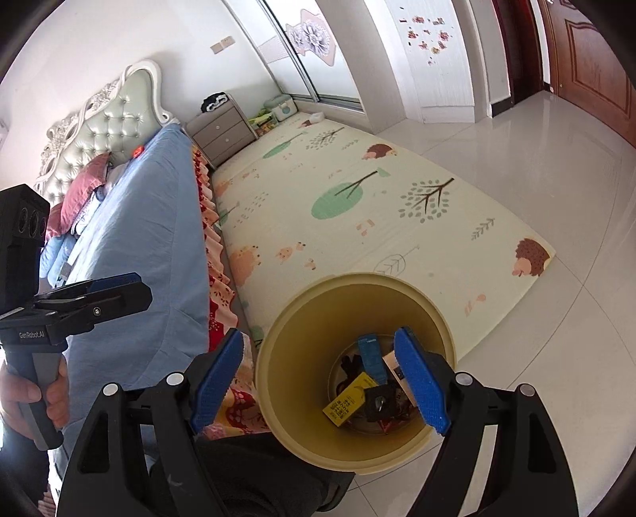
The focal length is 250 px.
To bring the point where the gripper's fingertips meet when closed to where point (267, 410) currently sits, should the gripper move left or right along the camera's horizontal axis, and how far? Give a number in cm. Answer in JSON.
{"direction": "left", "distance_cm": 7.3}

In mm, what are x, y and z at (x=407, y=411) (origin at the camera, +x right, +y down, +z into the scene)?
(184, 292, 412)

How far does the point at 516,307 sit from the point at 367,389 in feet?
1.355

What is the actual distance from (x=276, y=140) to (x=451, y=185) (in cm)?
121.6

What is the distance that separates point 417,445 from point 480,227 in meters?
0.621

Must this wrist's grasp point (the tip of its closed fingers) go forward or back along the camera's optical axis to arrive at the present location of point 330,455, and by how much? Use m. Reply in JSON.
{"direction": "forward", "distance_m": 0.127}

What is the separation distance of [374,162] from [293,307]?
31.28 inches

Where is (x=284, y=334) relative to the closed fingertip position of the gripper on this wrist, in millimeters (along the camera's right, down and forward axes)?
(-53, 74, 260)

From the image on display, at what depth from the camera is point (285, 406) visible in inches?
13.63

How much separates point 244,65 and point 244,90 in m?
0.245

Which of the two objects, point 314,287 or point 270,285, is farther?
point 270,285

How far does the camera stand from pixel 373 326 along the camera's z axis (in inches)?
20.04

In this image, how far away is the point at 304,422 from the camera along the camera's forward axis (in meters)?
0.354

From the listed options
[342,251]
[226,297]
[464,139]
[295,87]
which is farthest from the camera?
[295,87]

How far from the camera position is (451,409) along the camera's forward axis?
0.064 meters

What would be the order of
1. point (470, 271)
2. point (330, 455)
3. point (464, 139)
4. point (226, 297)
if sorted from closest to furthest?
point (330, 455) → point (470, 271) → point (226, 297) → point (464, 139)

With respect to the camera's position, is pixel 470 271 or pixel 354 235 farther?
pixel 354 235

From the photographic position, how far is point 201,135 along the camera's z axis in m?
1.461

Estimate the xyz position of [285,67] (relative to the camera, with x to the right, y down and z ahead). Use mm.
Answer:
(-224, -1439, 1313)

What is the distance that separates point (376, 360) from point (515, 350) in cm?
34.0

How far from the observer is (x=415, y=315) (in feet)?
1.139

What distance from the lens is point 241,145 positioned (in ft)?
5.413

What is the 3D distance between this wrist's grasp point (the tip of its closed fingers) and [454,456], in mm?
95

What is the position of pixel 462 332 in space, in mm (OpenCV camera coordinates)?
(338, 151, 481)

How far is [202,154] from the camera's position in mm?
1543

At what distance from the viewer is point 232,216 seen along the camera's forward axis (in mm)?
1130

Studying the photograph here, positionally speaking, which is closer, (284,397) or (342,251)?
(284,397)
